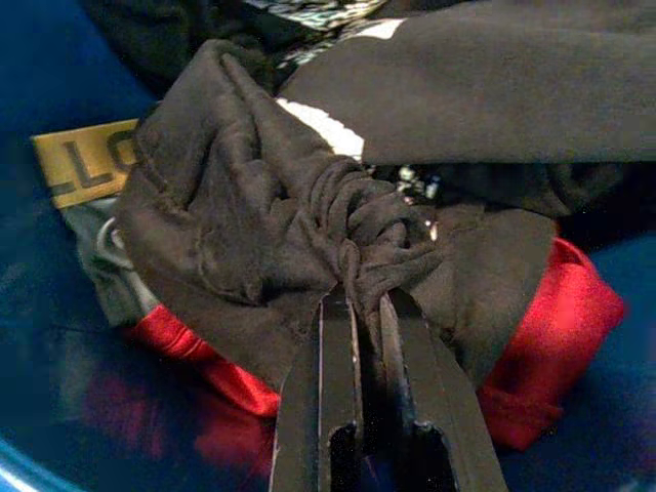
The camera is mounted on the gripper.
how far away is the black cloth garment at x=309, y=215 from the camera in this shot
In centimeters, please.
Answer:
12.5 cm
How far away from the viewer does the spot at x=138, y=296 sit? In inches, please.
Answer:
6.7 in
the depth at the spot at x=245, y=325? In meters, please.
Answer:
0.129 m
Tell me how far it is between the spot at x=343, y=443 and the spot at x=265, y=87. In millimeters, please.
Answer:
157 mm
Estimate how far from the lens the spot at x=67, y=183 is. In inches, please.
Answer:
7.9 in
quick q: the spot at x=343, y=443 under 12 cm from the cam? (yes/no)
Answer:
Yes
